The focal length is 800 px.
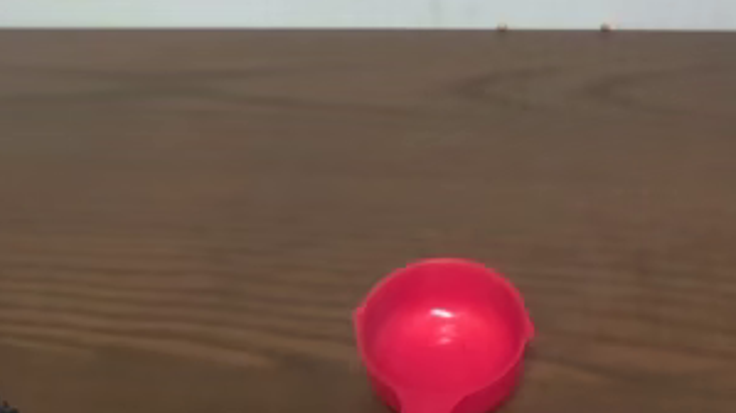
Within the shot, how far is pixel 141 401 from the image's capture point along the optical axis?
12.71 inches

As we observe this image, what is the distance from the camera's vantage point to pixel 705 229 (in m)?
0.383

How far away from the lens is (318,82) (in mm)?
546

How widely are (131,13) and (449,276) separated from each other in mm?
431

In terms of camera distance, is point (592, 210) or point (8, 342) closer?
point (8, 342)

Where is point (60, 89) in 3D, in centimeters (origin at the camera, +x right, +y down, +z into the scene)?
(-21.2, -8.2, 56.2)

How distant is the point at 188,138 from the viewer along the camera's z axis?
0.493m

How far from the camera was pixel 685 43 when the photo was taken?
0.561 meters

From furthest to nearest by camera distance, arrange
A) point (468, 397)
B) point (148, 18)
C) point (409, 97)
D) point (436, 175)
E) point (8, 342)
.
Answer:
point (148, 18) → point (409, 97) → point (436, 175) → point (8, 342) → point (468, 397)

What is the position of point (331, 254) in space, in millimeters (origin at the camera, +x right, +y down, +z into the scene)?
(-17, 23, 391)

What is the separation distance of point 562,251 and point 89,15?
17.77 inches

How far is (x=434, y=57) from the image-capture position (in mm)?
565

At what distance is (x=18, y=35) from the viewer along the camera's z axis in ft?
2.150

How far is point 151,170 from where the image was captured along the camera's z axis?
0.466 meters

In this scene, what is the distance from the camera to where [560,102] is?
1.642 feet

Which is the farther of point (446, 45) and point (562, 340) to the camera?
point (446, 45)

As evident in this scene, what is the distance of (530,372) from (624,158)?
0.566 ft

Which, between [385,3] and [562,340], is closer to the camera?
[562,340]

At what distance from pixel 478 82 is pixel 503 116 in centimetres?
5.0

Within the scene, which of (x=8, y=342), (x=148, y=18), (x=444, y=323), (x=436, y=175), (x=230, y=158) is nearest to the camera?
(x=444, y=323)

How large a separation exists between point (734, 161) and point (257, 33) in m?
0.365

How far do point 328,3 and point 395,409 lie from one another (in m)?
0.396

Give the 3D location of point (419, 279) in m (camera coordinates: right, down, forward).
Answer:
(0.021, 0.028, 0.320)
